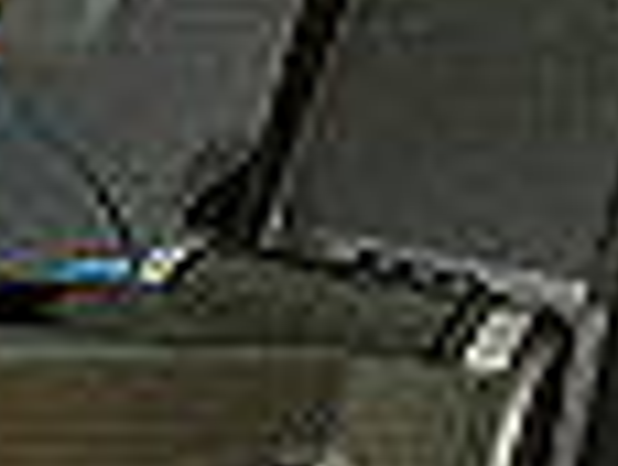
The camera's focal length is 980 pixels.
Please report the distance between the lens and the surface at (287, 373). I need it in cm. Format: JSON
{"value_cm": 24.7}
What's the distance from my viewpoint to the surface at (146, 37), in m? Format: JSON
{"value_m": 0.562}
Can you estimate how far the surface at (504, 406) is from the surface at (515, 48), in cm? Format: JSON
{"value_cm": 22.5}
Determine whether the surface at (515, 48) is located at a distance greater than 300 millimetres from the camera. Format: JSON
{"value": true}
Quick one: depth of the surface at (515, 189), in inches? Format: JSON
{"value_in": 18.4}
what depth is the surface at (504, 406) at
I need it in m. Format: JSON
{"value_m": 0.334}
